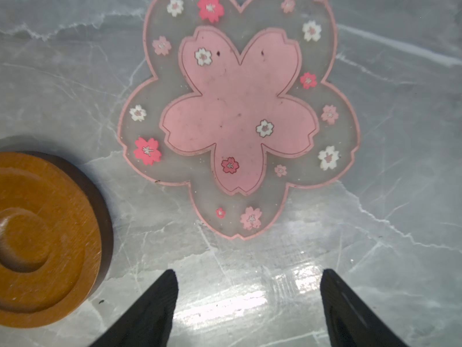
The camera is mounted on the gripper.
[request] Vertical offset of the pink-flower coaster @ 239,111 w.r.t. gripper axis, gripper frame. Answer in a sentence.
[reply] Measured in the wrist cam image, the pink-flower coaster @ 239,111's vertical distance from the end effector's aim line is 62 millimeters up.
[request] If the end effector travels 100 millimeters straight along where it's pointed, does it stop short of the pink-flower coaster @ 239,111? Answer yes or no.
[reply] no
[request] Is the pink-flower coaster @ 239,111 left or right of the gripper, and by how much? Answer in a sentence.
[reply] Measured left/right from the fingertips, the pink-flower coaster @ 239,111 sits 8 millimeters left.
